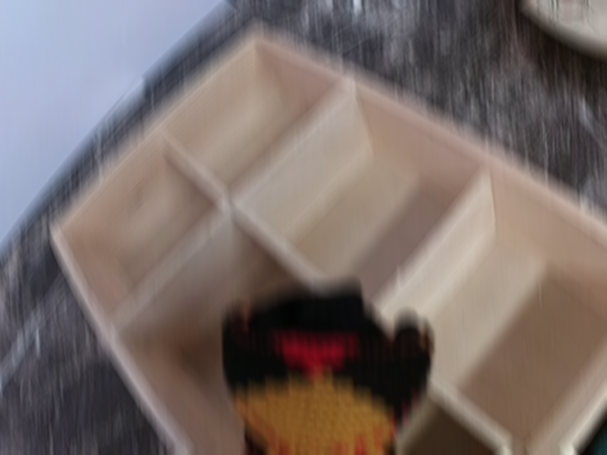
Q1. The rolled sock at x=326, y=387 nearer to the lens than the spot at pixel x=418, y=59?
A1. Yes

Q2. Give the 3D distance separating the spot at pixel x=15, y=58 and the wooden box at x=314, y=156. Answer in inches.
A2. 9.3 inches

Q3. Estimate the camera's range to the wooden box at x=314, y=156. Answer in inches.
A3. 7.6 inches

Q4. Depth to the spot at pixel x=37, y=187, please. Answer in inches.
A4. 12.5 inches

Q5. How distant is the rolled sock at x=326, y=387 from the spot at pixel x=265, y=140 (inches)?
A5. 7.9 inches

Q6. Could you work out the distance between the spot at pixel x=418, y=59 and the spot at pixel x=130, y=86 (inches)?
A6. 9.1 inches

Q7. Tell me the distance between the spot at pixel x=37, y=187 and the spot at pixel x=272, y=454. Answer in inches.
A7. 13.0 inches

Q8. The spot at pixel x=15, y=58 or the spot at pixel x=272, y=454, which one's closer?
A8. The spot at pixel x=272, y=454

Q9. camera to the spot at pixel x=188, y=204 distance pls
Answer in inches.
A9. 9.8 inches

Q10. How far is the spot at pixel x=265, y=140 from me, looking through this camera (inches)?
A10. 9.9 inches

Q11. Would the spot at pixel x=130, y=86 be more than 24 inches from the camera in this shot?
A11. No

